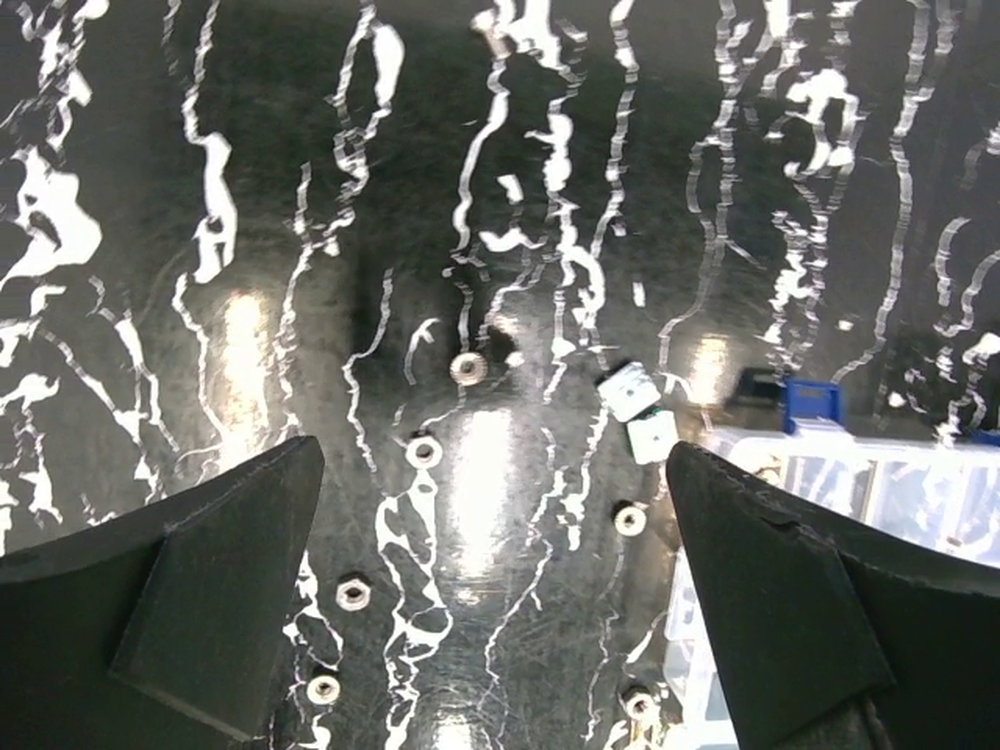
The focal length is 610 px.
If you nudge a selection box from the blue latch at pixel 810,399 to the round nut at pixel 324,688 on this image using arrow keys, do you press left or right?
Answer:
Left.
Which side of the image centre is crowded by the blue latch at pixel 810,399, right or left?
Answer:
Right.
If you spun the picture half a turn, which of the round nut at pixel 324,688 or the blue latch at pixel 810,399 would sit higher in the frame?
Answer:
The round nut.
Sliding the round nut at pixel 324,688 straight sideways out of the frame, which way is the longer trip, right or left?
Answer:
Right.
